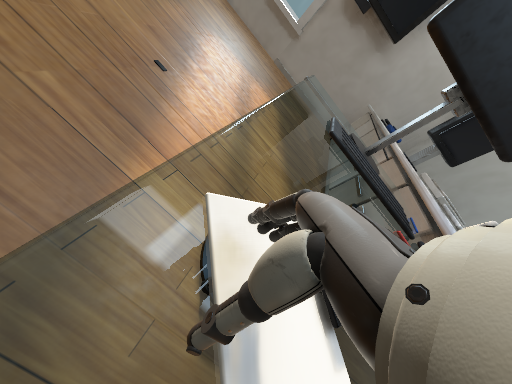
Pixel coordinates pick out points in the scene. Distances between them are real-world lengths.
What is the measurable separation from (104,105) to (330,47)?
3994 millimetres

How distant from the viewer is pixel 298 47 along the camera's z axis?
144.84 inches

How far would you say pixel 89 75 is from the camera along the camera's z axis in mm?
1011

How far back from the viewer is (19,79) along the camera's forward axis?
31.13 inches

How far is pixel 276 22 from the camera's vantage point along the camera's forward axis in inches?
141.32

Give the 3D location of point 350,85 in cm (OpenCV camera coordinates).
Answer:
(184.0, -207.4, 372.3)

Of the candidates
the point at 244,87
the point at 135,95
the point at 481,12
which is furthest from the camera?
the point at 244,87

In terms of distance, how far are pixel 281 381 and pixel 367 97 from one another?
4.631 m

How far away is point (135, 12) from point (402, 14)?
11.813 feet

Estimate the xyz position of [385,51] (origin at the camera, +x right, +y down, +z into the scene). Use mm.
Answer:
(2238, -2428, 3304)

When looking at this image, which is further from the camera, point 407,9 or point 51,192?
point 407,9

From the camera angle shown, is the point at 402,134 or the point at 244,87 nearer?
the point at 402,134

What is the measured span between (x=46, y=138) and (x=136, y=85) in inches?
24.94

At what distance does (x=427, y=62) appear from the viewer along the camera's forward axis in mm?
3204

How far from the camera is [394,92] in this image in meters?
3.556

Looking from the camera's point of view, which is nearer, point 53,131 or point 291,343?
point 291,343

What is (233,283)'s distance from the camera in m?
0.170

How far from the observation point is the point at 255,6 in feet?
11.705

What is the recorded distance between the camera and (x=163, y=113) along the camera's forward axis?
123.7cm

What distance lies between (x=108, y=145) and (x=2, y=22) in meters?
0.680

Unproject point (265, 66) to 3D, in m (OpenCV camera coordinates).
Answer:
(0.166, -2.194, 3.343)

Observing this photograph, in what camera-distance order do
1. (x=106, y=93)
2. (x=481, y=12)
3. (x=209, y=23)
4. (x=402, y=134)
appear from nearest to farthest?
(x=481, y=12) → (x=402, y=134) → (x=106, y=93) → (x=209, y=23)

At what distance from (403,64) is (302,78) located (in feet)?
5.643
